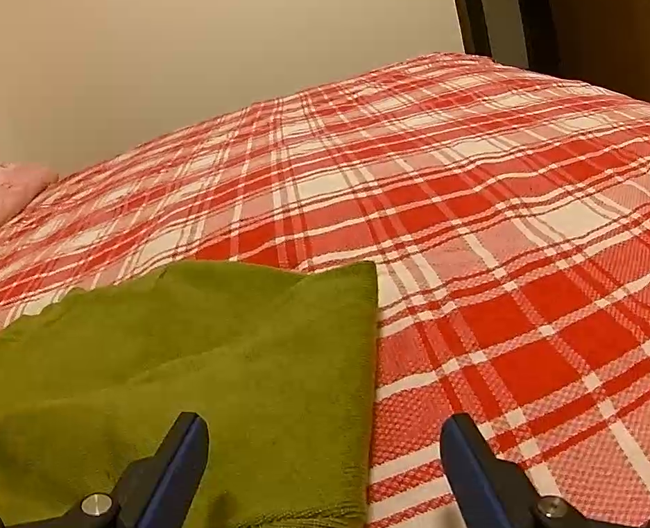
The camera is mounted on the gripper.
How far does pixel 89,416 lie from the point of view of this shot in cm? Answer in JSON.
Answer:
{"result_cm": 16.2}
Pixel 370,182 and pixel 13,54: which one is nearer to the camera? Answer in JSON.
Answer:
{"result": "pixel 370,182"}
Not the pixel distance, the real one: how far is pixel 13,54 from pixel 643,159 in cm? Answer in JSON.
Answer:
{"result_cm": 209.0}
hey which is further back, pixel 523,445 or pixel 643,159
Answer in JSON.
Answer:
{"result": "pixel 643,159"}
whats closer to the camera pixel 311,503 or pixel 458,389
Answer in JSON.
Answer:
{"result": "pixel 311,503"}
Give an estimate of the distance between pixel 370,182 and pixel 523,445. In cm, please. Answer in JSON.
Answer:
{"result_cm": 28.7}
